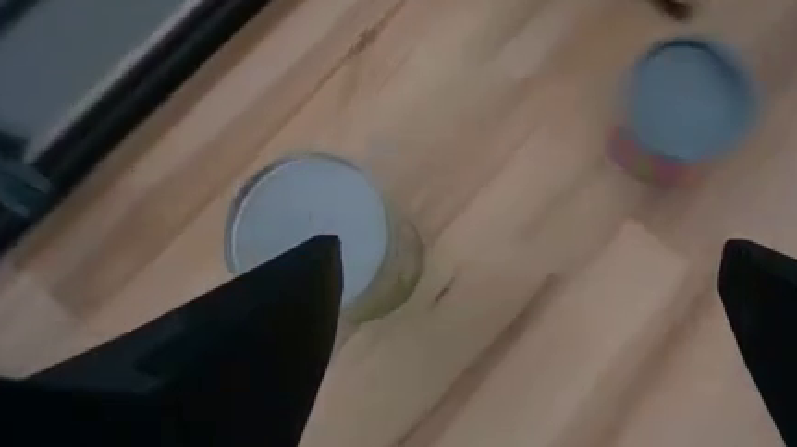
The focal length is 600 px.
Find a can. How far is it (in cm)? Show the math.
Position in the image: (690, 108)
Endpoints: (642, 59), (708, 159)
Size in the image = √((708 - 642)² + (159 - 59)²) = 120 px
Real size ≈ 5.9 cm
Distance from the camera = focal length × real size / size in the image = 600 × 5.9 / 120 = 29.5 cm
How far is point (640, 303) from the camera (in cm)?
32.2
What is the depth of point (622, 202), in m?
0.336
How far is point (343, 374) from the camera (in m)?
0.319
